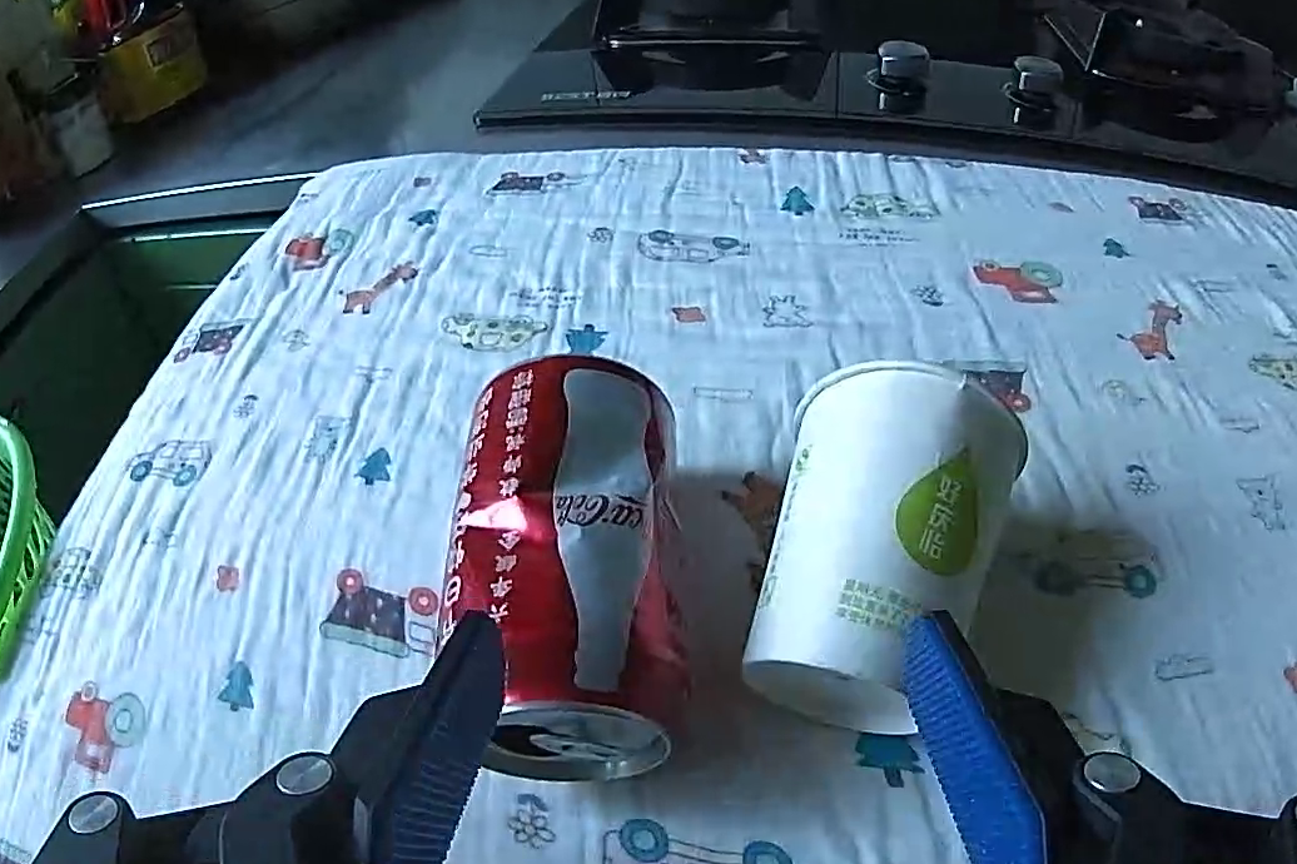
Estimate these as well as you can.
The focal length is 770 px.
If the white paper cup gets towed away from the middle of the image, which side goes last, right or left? left
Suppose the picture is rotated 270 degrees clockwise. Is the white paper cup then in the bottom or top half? top
